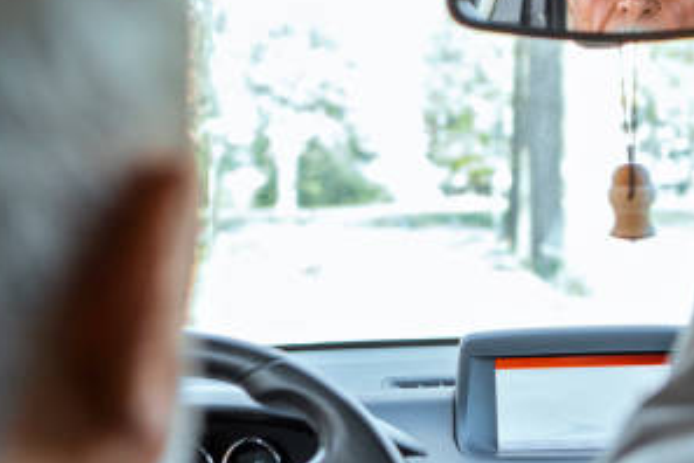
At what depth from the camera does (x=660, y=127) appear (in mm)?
3331

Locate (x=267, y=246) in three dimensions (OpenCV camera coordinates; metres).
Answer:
(-0.23, 0.04, 3.50)

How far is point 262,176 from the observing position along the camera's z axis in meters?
3.47

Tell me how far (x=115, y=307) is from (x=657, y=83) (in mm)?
2955

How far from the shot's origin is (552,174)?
3.55m

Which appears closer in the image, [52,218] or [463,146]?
[52,218]

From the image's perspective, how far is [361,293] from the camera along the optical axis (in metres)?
3.33

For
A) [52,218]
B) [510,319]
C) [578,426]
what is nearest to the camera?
[52,218]

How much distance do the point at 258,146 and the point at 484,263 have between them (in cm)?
73

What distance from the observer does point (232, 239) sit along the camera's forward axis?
3.48 m

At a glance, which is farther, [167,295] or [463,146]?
[463,146]

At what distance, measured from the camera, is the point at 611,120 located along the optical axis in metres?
3.41

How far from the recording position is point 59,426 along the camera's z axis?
66 centimetres

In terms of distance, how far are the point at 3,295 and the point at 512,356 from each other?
6.60 ft

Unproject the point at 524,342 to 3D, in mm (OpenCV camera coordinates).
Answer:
(360, 225, 2513)

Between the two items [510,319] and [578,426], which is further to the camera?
[510,319]

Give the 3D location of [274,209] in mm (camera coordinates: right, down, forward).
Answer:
(-208, -64, 3513)

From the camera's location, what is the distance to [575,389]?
2.54 m

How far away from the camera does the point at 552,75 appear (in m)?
3.47

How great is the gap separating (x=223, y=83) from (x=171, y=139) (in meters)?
2.73

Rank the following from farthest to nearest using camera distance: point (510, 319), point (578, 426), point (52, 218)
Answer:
point (510, 319) → point (578, 426) → point (52, 218)

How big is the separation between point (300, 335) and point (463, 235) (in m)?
0.79

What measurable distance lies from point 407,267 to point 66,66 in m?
2.98
